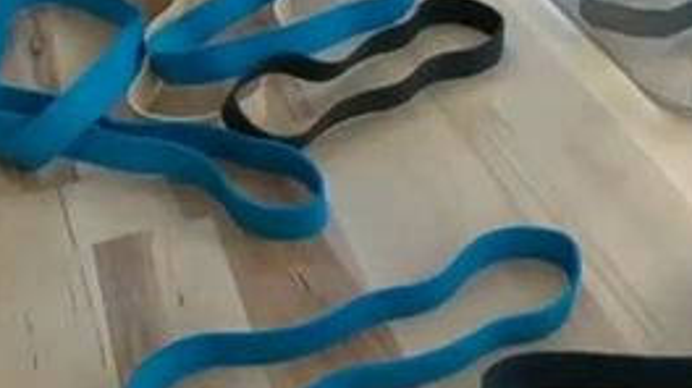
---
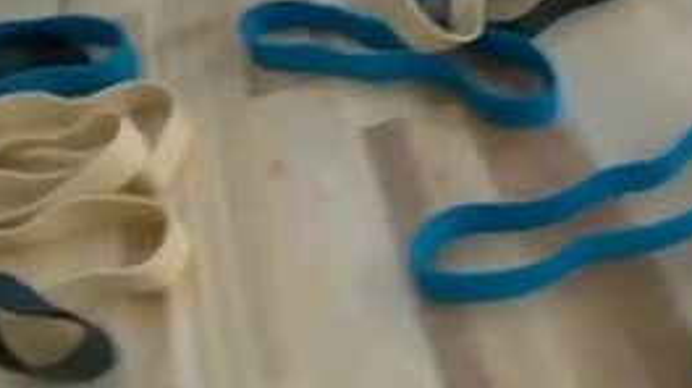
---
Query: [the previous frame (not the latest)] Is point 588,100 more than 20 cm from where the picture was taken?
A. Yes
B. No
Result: A
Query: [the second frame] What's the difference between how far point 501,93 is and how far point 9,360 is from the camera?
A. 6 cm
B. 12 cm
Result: A
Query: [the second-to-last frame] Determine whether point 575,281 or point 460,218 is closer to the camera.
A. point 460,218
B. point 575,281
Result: B
